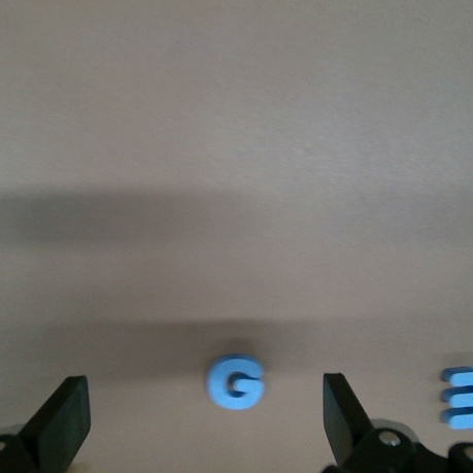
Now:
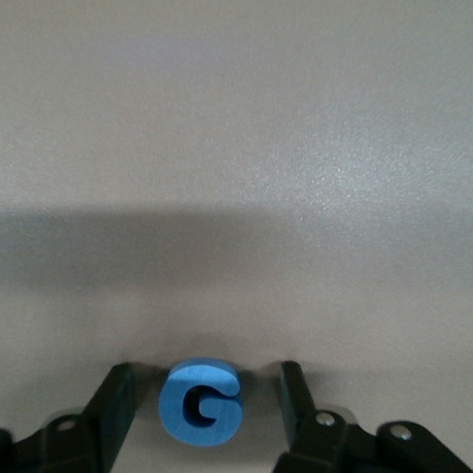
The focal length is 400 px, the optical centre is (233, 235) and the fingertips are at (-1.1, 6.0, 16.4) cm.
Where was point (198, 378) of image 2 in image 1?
[234, 367]
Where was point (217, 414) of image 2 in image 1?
[247, 389]
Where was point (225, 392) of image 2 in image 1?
[251, 375]
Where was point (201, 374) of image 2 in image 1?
[235, 364]
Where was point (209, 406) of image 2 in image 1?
[241, 384]
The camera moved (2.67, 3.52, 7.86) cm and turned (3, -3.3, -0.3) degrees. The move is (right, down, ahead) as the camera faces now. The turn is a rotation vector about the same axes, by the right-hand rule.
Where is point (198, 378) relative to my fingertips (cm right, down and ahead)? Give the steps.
In image 1: (234, 367)
Lens distortion: small
With the camera's turn undone = (234, 367) rotated by (-3, 3.3, 0.3) degrees = (257, 391)
Parallax in x = 257 - 198 = 59 px
Pixels from centre = 257 - 233 = 24 px
Depth = (focal length * move right - pixels from centre * move ahead) / parallax = (400 * 2.67 - 24 * 7.86) / 59 = (1068 - 188.64) / 59 = 879.36 / 59 = 14.9 cm
Right of the camera = (x - centre x) * depth / focal length = (198 - 233) * 14.9 / 400 = -1.3 cm
Down from the camera = (y - centre y) * depth / focal length = (378 - 235) * 14.9 / 400 = 5.3 cm
From the fingertips = (right, down, depth) - fingertips = (-1.3, 5.3, 14.9) - (-1.1, 6.0, 16.4) = (-0.2, -0.7, -1.5) cm
If I closed now, would that point be between the fingertips? yes
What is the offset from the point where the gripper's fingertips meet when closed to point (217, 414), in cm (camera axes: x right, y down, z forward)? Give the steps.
In image 1: (247, 389)
Lens distortion: small
With the camera's turn undone = (247, 389) rotated by (-3, 3.3, 0.3) degrees = (270, 414)
Parallax in x = 270 - 217 = 53 px
Pixels from centre = 270 - 233 = 37 px
Depth = (focal length * move right - pixels from centre * move ahead) / parallax = (400 * 2.67 - 37 * 7.86) / 53 = (1068 - 290.82) / 53 = 777.18 / 53 = 14.7 cm
Right of the camera = (x - centre x) * depth / focal length = (217 - 233) * 14.7 / 400 = -0.6 cm
Down from the camera = (y - centre y) * depth / focal length = (414 - 235) * 14.7 / 400 = 6.6 cm
From the fingertips = (right, down, depth) - fingertips = (-0.6, 6.6, 14.7) - (-1.1, 6.0, 16.4) = (0.5, 0.6, -1.7) cm
If I closed now, would that point be between the fingertips? yes
